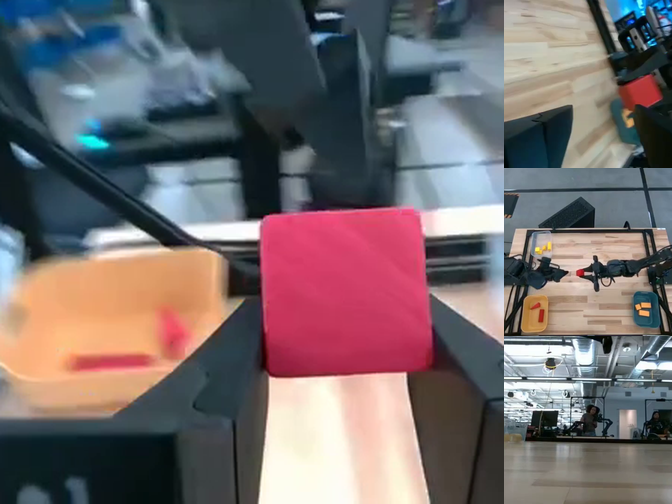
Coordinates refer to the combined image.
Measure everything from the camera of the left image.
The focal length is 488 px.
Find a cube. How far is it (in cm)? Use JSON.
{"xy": [345, 289], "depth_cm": 8.7}
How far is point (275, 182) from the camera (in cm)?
99.1
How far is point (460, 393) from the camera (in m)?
0.069
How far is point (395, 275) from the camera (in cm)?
8.7
